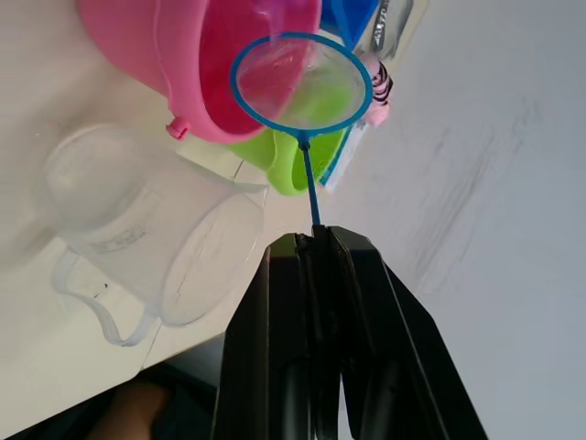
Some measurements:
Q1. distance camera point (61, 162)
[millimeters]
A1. 222 millimeters.

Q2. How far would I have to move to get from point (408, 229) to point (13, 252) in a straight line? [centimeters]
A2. 70.2 centimeters.

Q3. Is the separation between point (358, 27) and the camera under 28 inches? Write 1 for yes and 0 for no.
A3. 1

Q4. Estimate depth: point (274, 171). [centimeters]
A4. 29.0 centimeters.

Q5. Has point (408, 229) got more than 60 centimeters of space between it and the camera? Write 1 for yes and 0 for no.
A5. 1

